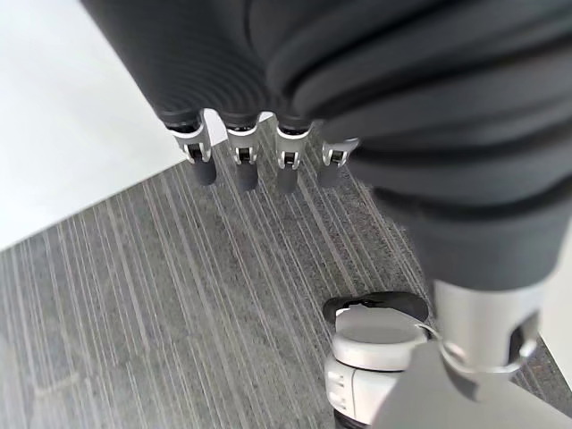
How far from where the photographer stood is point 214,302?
62.3cm

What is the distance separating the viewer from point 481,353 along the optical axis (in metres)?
0.078

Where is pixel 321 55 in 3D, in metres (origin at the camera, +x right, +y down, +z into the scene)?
(0.005, -0.033, 0.052)

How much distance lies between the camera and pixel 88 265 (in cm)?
69.0

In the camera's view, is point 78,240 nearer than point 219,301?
No

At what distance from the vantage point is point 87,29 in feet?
1.223

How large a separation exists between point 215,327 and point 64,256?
0.443 m

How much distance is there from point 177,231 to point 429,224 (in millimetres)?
682

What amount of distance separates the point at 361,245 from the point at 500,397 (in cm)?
46.1

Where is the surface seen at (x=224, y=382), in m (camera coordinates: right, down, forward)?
(-0.142, 0.318, 0.590)

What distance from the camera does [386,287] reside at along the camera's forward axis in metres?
0.558

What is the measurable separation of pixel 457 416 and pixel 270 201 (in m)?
0.549

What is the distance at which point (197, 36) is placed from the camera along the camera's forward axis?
6.1 centimetres

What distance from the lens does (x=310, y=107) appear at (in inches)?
2.56

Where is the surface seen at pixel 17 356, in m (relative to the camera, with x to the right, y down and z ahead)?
(-0.676, 0.307, 0.677)

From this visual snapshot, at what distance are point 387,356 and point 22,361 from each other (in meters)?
0.881

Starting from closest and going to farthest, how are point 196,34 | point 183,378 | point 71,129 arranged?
point 196,34 < point 71,129 < point 183,378

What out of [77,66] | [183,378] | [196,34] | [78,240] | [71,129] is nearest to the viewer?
[196,34]

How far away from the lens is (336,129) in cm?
6.8

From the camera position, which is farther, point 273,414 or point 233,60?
point 273,414

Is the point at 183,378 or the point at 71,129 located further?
the point at 183,378

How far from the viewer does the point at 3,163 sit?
50.9 cm

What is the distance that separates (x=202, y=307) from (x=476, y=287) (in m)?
0.633
